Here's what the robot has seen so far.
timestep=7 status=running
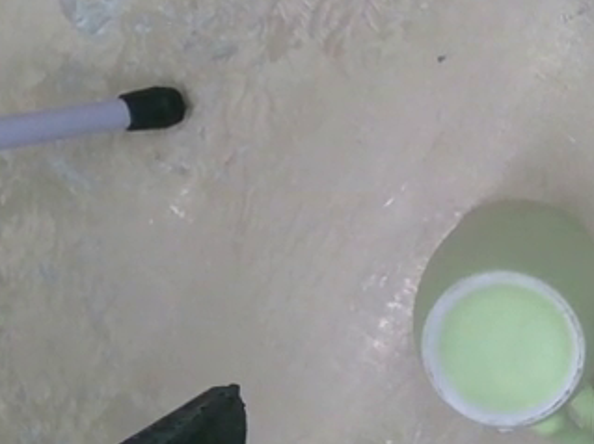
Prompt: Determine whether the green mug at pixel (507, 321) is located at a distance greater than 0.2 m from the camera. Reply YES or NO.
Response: YES

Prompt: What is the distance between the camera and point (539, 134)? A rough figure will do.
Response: approx. 0.35 m

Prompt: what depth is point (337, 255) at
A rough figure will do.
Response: approx. 0.39 m

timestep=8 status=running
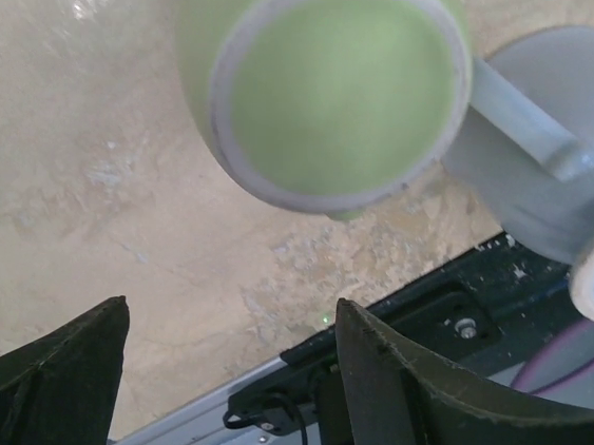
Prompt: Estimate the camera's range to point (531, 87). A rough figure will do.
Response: approx. 0.18 m

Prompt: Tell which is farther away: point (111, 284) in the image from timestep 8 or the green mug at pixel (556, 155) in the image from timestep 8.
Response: point (111, 284) in the image from timestep 8

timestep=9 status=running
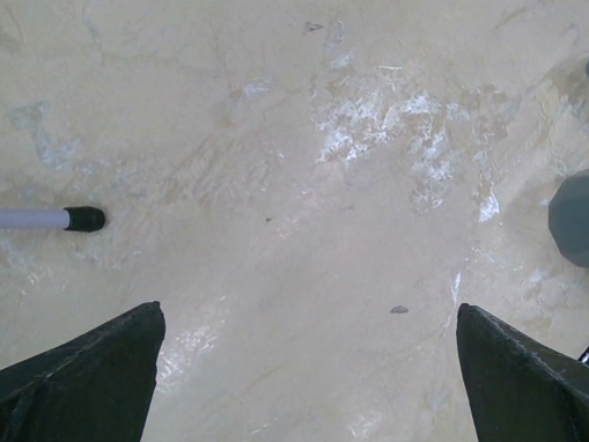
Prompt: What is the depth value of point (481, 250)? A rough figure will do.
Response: approx. 0.39 m

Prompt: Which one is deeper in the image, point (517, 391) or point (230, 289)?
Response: point (230, 289)

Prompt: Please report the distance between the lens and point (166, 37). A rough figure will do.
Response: approx. 0.40 m

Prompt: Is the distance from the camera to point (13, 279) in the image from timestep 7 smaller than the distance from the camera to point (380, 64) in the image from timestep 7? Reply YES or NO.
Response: NO

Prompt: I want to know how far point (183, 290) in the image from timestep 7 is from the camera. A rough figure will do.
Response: approx. 0.42 m

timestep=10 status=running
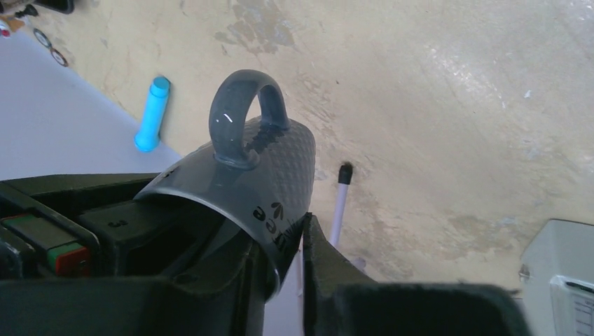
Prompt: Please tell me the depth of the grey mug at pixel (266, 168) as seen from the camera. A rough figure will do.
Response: approx. 0.13 m

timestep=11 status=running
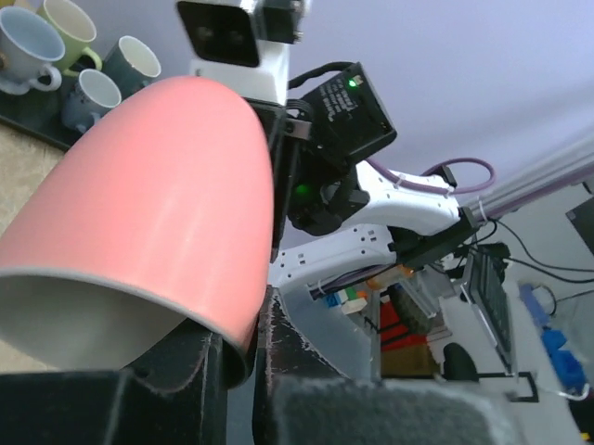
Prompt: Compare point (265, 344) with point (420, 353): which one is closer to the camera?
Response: point (265, 344)

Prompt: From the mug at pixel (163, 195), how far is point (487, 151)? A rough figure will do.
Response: approx. 0.76 m

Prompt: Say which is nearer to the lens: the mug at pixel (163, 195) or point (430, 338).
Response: the mug at pixel (163, 195)

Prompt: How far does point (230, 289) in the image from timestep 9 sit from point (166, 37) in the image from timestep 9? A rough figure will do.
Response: approx. 0.20 m

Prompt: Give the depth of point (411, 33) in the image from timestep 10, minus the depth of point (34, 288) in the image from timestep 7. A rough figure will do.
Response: -0.18 m

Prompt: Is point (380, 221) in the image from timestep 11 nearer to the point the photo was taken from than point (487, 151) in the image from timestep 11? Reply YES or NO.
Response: YES

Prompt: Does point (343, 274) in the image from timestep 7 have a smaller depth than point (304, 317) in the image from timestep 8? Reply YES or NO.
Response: NO

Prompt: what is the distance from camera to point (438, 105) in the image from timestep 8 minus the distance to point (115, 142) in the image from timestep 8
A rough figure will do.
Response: approx. -0.11 m

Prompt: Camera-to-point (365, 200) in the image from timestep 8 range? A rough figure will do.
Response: approx. 0.11 m

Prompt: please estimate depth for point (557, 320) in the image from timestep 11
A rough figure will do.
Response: approx. 2.76 m

